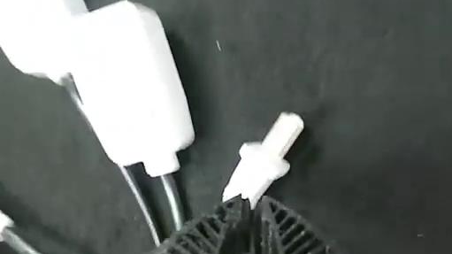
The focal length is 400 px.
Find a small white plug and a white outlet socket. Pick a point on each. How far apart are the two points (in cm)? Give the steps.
Small white plug: at (264, 159), depth: about 13.2 cm
White outlet socket: at (133, 87), depth: about 13.6 cm
Gap in the image plane: about 5.1 cm
Depth gap = 13.6 - 13.2 = 0.4 cm
Straight-line distance = sqrt(gap in the image plane^2 + depth gap^2) = sqrt(5.1^2 + 0.4^2) = 5.1 cm
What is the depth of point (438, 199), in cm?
13.8
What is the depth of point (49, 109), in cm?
16.5
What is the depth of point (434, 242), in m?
0.14
